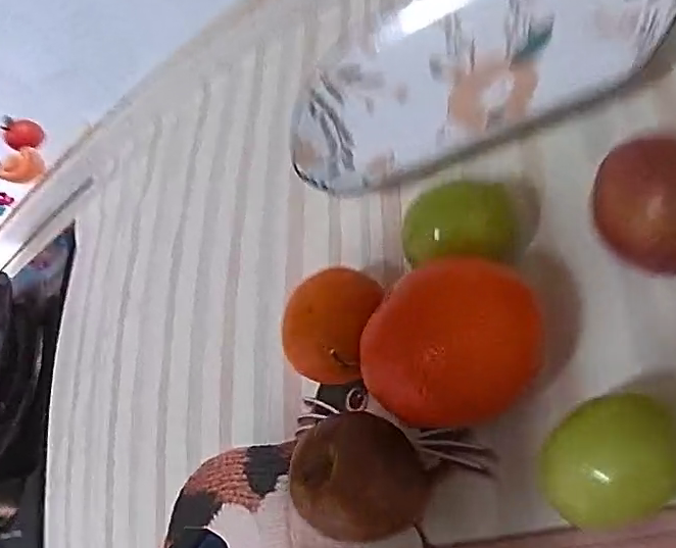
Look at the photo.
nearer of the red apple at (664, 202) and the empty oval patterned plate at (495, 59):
the red apple
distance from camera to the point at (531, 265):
0.320 m
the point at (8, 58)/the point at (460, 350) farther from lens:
the point at (8, 58)
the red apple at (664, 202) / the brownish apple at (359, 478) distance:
0.180 m
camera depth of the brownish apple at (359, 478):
0.276 m
